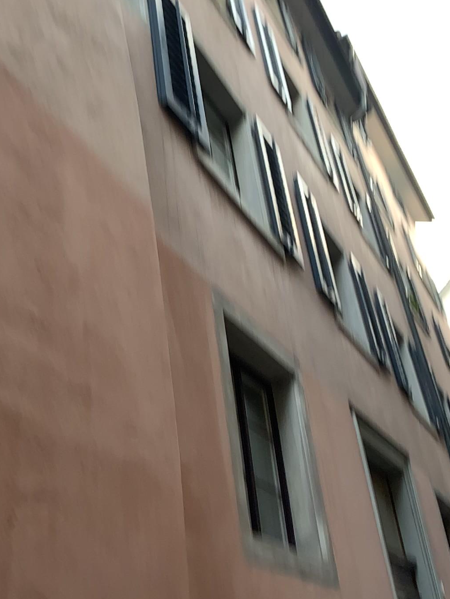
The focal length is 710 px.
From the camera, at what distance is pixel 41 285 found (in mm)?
2278

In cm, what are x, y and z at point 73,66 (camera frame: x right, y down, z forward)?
(-67, -103, 316)

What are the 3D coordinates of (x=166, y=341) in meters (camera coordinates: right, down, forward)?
(-0.25, 0.18, 3.07)

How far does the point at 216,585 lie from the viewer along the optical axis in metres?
2.92

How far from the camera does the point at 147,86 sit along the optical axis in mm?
4038

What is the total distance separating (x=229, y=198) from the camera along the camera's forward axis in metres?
4.86

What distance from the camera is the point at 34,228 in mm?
2360

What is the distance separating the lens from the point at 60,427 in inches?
83.2

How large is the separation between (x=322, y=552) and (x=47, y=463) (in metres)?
2.70

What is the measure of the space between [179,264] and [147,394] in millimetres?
1145

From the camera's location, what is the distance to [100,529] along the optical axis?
83.2 inches

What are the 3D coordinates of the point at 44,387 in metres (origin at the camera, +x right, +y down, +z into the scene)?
(-0.53, 0.26, 2.11)

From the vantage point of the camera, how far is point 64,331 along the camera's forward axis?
230 centimetres

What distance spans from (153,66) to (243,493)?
254 centimetres

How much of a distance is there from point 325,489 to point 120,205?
2.55 meters

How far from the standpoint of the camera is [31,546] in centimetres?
184
